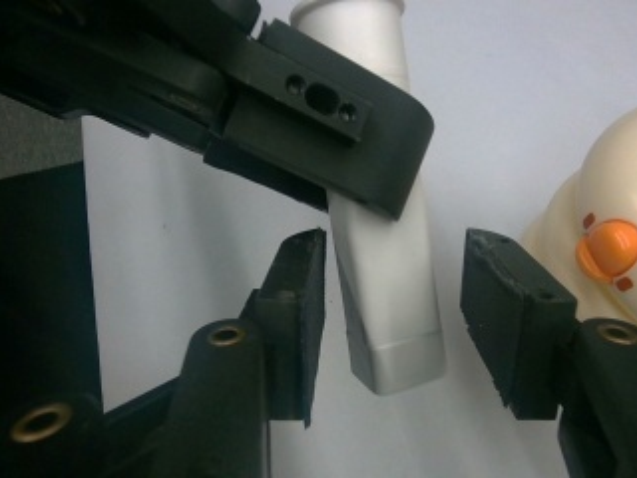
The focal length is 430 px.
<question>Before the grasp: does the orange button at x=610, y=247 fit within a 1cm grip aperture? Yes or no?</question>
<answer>no</answer>
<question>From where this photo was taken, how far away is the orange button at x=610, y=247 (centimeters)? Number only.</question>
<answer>12.8</answer>
